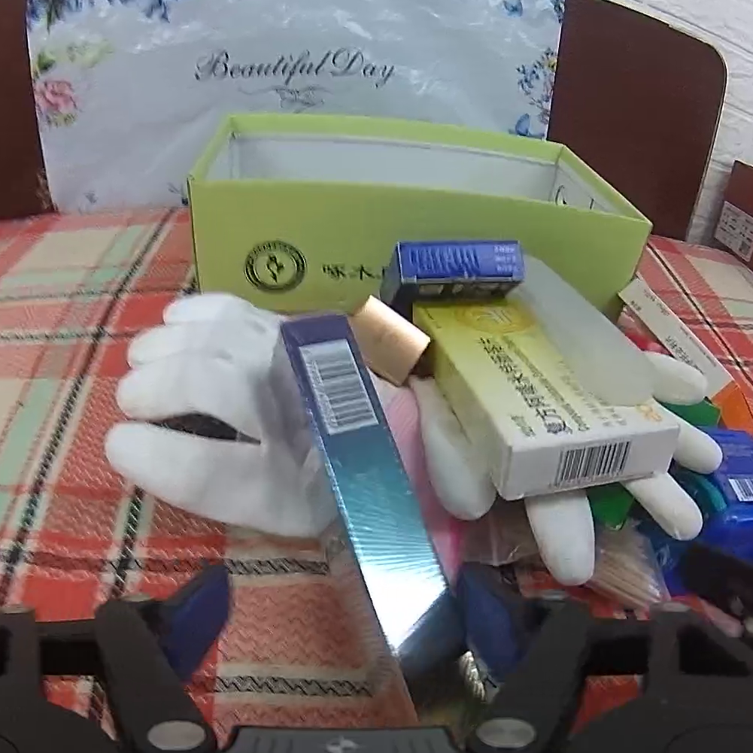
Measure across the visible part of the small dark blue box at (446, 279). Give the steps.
True size ≈ 6.1 cm
Edge pixels: (382, 281), (523, 277)
Apparent size = √((523 - 382)² + (281 - 277)²) = 141 px
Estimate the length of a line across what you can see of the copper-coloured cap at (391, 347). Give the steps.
True size ≈ 3.6 cm
Edge pixels: (352, 314), (422, 372)
Apparent size = √((422 - 352)² + (372 - 314)²) = 91 px
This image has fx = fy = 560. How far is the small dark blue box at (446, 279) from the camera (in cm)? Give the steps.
Distance from the camera = focal length · true size / apparent size = 560 · 6.1 / 141 = 24.2 cm
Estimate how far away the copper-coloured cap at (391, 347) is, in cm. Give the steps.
Distance from the camera = focal length · true size / apparent size = 560 · 3.6 / 91 = 22.2 cm
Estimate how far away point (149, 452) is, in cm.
17.7
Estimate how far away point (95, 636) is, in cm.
8.3
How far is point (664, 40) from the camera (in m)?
0.38
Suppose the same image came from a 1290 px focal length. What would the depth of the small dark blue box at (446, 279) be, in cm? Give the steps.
Distance from the camera = focal length · true size / apparent size = 1290 · 6.1 / 141 = 55.8 cm
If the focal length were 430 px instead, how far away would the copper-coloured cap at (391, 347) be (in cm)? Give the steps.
Distance from the camera = focal length · true size / apparent size = 430 · 3.6 / 91 = 17.0 cm
